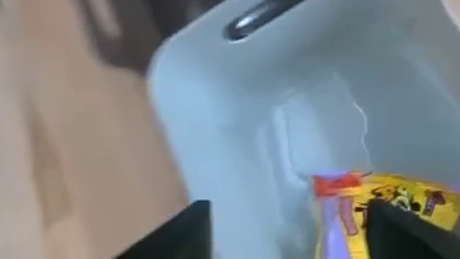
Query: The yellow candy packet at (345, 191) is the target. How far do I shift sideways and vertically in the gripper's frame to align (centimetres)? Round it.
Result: 4 cm right, 4 cm down
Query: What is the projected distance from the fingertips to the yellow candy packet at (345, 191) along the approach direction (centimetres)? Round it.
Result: approximately 9 cm
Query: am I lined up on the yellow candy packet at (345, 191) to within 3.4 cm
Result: no
